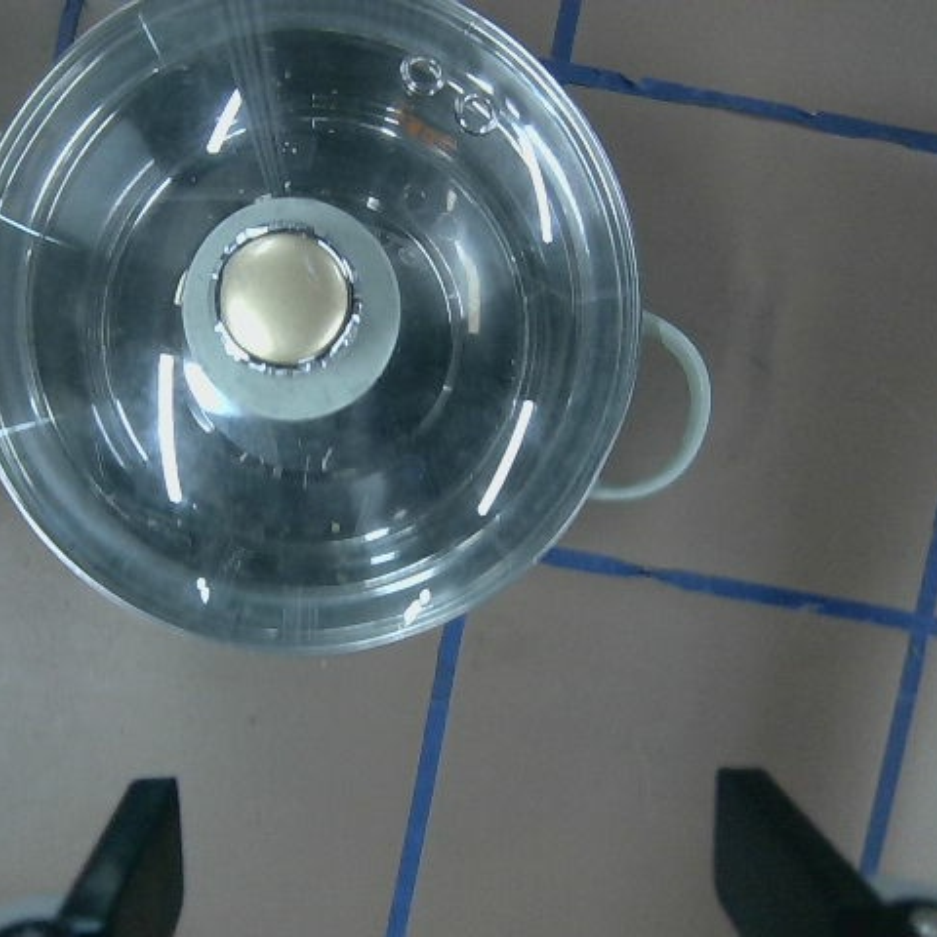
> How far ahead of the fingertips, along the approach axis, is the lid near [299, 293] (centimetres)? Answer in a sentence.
The lid near [299, 293] lies ahead of the gripper tips, along the gripper axis, by 11.2 cm.
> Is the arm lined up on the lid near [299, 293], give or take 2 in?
No
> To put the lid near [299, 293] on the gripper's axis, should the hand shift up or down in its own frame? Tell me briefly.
The gripper should go up.
